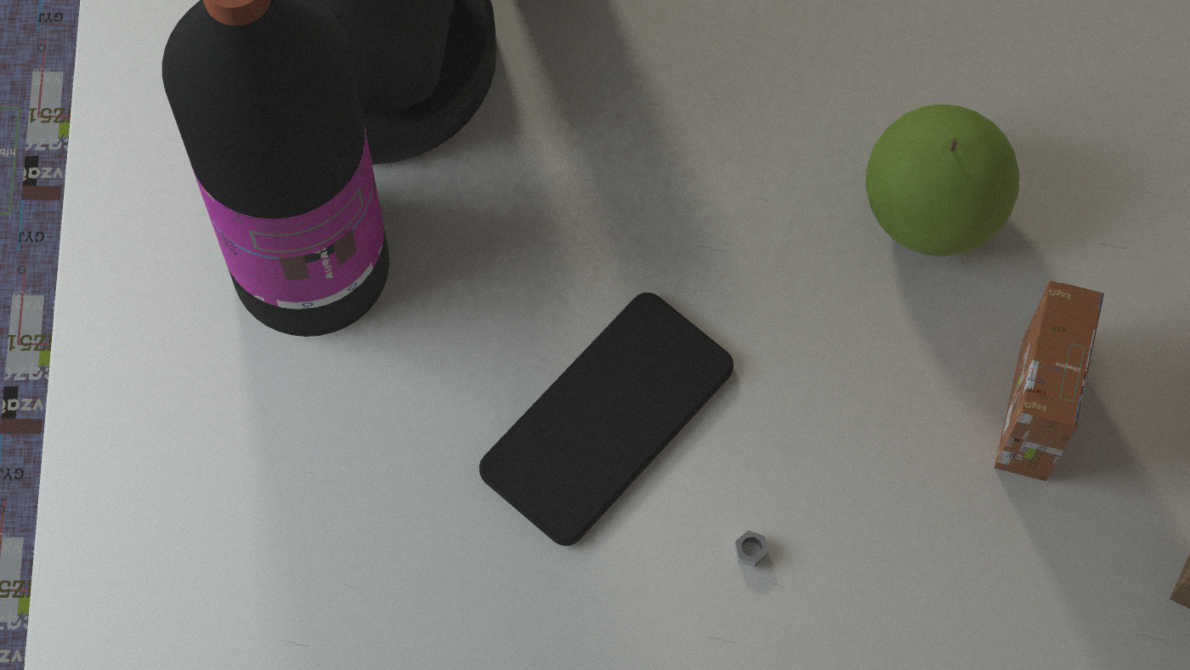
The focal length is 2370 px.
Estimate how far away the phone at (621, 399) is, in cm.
132.9
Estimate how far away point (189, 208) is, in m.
1.334
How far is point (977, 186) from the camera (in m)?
1.261
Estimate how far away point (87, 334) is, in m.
1.305
